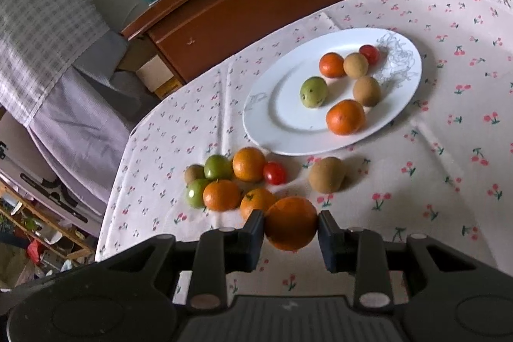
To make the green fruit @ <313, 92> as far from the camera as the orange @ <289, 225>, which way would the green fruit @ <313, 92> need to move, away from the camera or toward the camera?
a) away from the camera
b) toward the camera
b

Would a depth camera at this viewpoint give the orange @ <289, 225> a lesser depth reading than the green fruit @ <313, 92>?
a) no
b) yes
b

